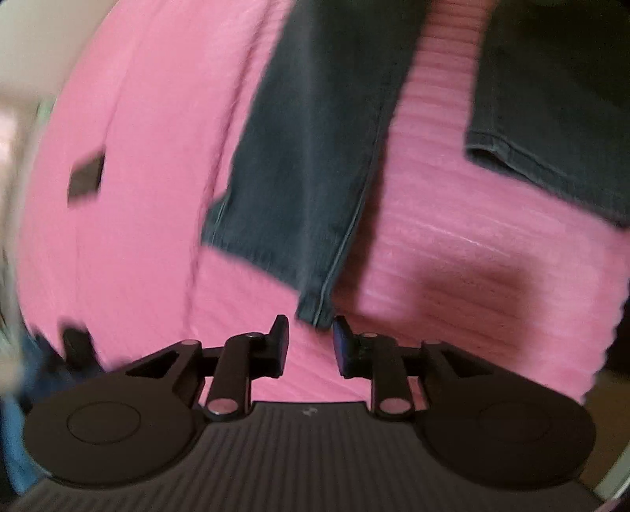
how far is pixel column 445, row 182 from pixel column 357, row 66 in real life around 0.11m
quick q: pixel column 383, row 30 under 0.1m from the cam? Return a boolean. false
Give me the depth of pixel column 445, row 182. around 0.17m
